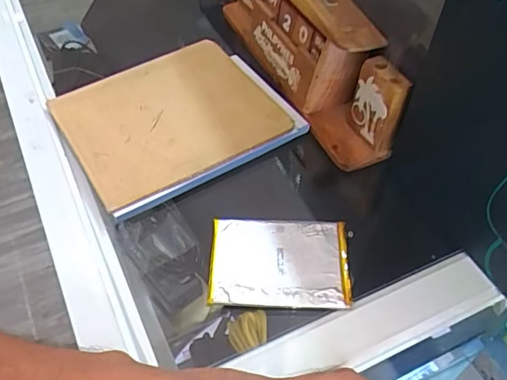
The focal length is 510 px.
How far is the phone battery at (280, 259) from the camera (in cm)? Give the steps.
Endpoints: (209, 262), (348, 267)
True size ~ 8.9 cm
Apparent size = sqrt((348 - 209)**2 + (267 - 262)**2) = 139 px
Distance from the camera = focal length * true size / apparent size = 510 * 8.9 / 139 = 32.7 cm
